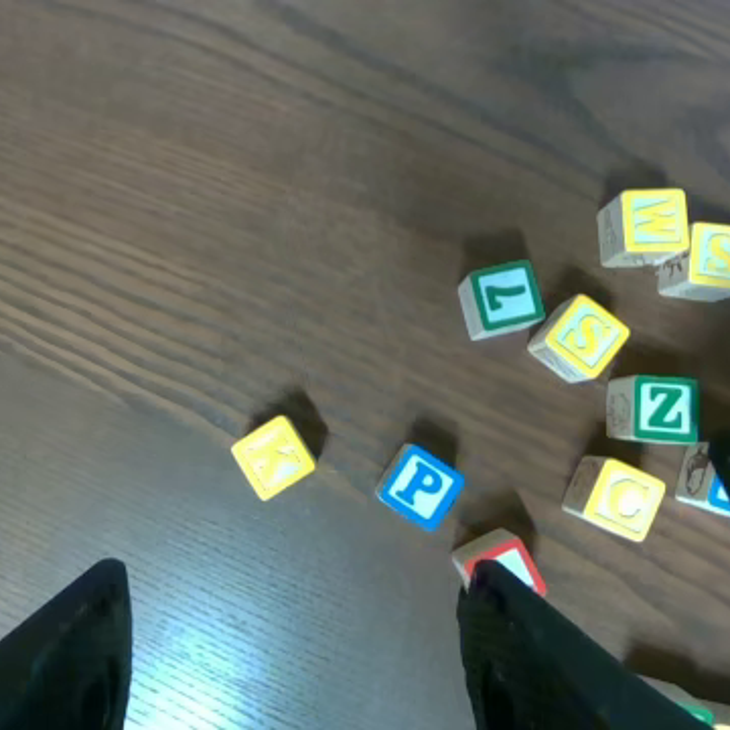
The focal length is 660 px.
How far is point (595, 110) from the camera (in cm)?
34.9
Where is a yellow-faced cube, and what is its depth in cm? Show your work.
Location: (274, 459)
Opposite edges: (246, 474), (301, 439)
Size in pixels = sqrt((301 - 246)^2 + (474 - 439)^2) = 65 px
True size ≈ 3.1 cm
Depth = focal length * true size / size in pixels = 660 * 3.1 / 65 = 31.5 cm
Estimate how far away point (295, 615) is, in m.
0.33
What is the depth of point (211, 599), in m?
0.34
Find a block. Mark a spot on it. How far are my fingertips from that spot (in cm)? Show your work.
Where the fingertips would meet: pixel (284, 598), depth ≈ 9.5 cm
Block: pixel (576, 343), depth ≈ 30.8 cm
Ahead = object depth - fingertip depth = 30.8 - 9.5 = 21.3 cm
Right of the fingertips ≈ 13.5 cm
Down from the fingertips ≈ -4.4 cm
Straight-line distance = sqrt(ahead^2 + right^2 + down^2) = sqrt(21.3^2 + 13.5^2 + (-4.4)^2) = 25.6 cm
